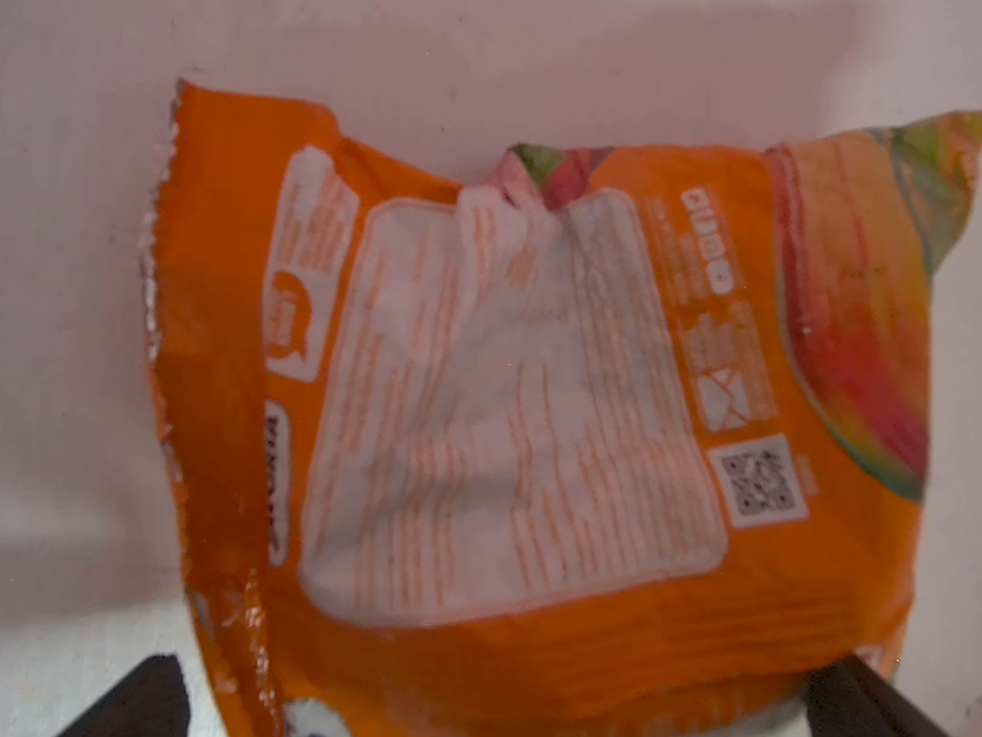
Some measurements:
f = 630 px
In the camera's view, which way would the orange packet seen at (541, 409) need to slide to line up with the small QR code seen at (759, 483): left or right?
right
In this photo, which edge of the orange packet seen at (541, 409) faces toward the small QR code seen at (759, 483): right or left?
right
